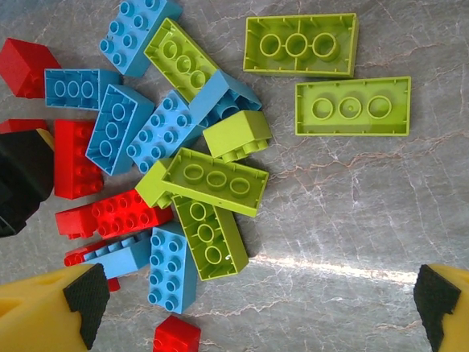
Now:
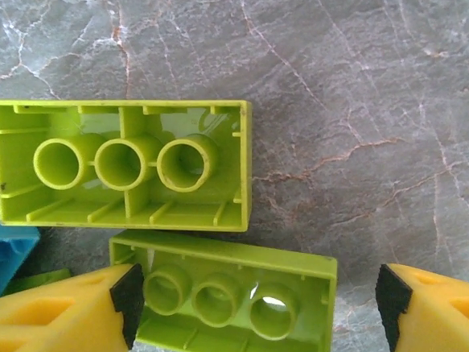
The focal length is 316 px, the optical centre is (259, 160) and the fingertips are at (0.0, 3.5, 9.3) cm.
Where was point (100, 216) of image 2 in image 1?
[284, 68]
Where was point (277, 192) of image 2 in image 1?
[368, 73]
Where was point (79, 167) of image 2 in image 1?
[279, 45]
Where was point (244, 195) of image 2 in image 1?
[351, 56]
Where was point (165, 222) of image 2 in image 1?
[312, 70]
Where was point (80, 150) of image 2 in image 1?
[280, 38]
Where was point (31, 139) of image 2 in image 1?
[260, 34]
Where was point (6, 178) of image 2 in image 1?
[248, 51]
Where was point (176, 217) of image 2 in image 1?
[317, 69]
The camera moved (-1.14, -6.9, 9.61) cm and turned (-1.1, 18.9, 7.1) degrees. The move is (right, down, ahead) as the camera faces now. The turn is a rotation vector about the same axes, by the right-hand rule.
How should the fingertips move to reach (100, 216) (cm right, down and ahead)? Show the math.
Same point in image 1: (284, 68)
Lens distortion: small
Without the rotation = (284, 68) rotated by (1.1, -18.9, -7.1) degrees = (165, 62)
Parallax in y = 62 - 216 = -154 px
Pixels from centre = 62 - 160 = -98 px
Depth = (focal length * move down - pixels from centre * move ahead) / parallax = (316 * (-6.9) - (-98) * 9.61) / (-154) = (-2180.4 - (-941.78)) / (-154) = -1238.62 / (-154) = 8.0 cm
Right of the camera = (x - centre x) * depth / focal length = (100 - 259) * 8.0 / 316 = -4.0 cm
Down from the camera = (y - centre y) * depth / focal length = (216 - 160) * 8.0 / 316 = 1.4 cm
From the fingertips = (right, down, depth) - fingertips = (-4.0, 1.4, 8.0) - (0.0, 3.5, 9.3) = (-4.0, -2.1, -1.3) cm
Between the fingers? no
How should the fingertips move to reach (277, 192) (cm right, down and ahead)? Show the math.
Same point in image 1: (368, 73)
Lens distortion: small
Without the rotation = (368, 73) rotated by (1.1, -18.9, -7.1) degrees = (249, 65)
Parallax in y = 65 - 192 = -127 px
Pixels from centre = 65 - 160 = -95 px
Depth = (focal length * move down - pixels from centre * move ahead) / parallax = (316 * (-6.9) - (-95) * 9.61) / (-127) = (-2180.4 - (-912.95)) / (-127) = -1267.45 / (-127) = 10.0 cm
Right of the camera = (x - centre x) * depth / focal length = (277 - 259) * 10.0 / 316 = 0.6 cm
Down from the camera = (y - centre y) * depth / focal length = (192 - 160) * 10.0 / 316 = 1.0 cm
From the fingertips = (right, down, depth) - fingertips = (0.6, 1.0, 10.0) - (0.0, 3.5, 9.3) = (0.6, -2.5, 0.7) cm
Between the fingers? no
